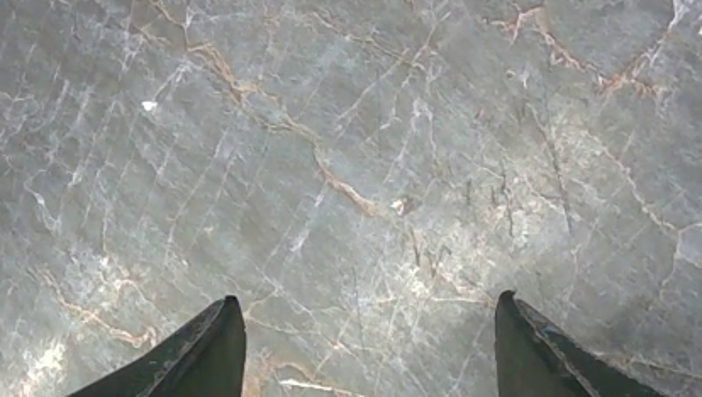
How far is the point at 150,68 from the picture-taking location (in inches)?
10.37

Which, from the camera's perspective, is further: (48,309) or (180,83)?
(48,309)

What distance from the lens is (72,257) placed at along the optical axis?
0.277 meters

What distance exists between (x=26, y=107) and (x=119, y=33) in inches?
2.21

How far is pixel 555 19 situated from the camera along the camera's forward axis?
190mm

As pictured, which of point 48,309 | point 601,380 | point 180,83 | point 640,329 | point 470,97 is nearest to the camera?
point 601,380

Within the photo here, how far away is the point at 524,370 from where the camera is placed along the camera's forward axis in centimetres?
11.8

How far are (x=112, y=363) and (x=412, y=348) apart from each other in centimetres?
11.9

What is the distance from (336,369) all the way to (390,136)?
0.070m

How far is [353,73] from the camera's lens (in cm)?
22.0

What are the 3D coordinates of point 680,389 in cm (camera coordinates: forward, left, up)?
(16.7, -7.8, -4.5)

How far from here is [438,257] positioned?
20.1 cm

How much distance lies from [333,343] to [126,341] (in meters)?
0.086

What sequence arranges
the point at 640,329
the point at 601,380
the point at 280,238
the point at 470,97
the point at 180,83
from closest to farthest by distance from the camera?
the point at 601,380 < the point at 640,329 < the point at 470,97 < the point at 280,238 < the point at 180,83

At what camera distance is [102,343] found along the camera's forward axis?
265 millimetres

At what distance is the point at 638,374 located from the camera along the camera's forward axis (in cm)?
17.2

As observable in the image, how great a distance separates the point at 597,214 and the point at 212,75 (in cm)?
13.4

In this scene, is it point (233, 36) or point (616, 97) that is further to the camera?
point (233, 36)

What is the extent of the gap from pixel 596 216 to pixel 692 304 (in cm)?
3.1

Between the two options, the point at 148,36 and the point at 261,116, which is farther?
the point at 148,36

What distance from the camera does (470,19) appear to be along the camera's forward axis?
202 millimetres

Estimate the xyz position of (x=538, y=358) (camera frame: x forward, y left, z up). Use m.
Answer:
(0.109, -0.029, -0.024)

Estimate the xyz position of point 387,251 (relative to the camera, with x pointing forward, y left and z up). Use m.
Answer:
(0.209, -0.011, -0.015)
